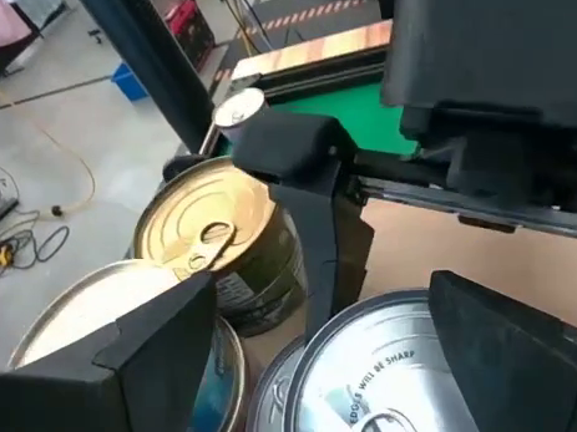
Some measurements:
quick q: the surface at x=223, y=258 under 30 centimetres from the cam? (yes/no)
Yes
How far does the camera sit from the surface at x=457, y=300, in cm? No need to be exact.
Roughly 9 centimetres
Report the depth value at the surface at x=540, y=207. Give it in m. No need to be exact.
Roughly 0.13 metres
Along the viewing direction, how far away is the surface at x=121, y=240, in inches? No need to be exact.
Roughly 78 inches
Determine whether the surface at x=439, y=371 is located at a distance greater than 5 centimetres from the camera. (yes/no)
Yes
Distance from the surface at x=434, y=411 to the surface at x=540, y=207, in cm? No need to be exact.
Roughly 7 centimetres
